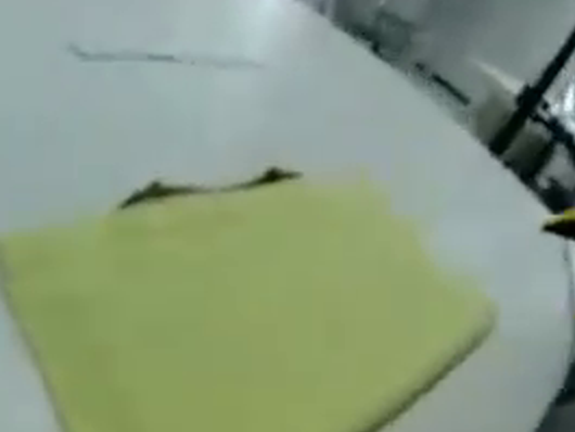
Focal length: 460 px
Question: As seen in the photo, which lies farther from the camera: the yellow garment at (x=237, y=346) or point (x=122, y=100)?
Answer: point (x=122, y=100)

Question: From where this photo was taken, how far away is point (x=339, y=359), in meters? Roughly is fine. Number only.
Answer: 0.29

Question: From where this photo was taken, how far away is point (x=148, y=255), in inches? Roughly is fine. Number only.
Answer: 11

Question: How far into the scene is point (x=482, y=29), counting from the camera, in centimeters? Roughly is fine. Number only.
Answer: 445

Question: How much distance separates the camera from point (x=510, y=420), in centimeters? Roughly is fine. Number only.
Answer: 33

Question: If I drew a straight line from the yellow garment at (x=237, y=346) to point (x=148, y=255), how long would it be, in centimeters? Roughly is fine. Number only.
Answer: 8

